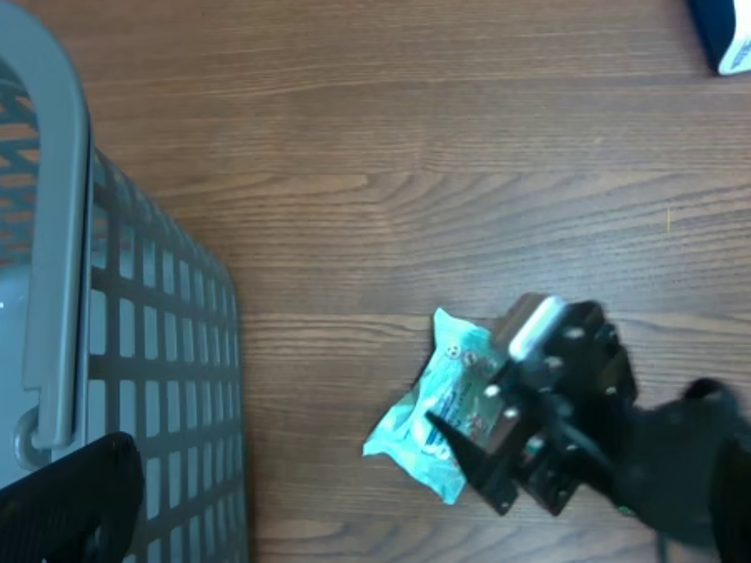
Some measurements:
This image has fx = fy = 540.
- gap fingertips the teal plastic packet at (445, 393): 31.3 cm.
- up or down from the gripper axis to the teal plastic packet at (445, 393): Down.
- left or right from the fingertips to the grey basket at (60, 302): Left.
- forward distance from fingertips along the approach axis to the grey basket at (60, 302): 7.8 cm.
